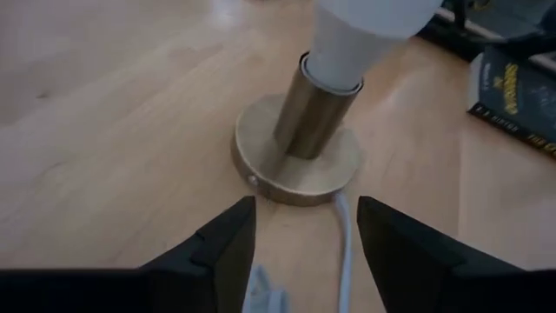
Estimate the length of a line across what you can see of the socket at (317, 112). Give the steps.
True span ~ 3.7 cm
Opposite edges: (286, 97), (340, 124)
Apparent span = sqrt((340 - 286)**2 + (124 - 97)**2) = 60 px
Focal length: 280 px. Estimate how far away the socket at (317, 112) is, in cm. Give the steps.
Distance from the camera = focal length * true span / apparent span = 280 * 3.7 / 60 = 17.3 cm
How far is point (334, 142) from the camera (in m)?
0.224
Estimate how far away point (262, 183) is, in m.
0.185
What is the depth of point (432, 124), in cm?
29.6
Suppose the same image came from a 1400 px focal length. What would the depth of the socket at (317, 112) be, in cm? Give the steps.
Distance from the camera = focal length * true span / apparent span = 1400 * 3.7 / 60 = 86.3 cm
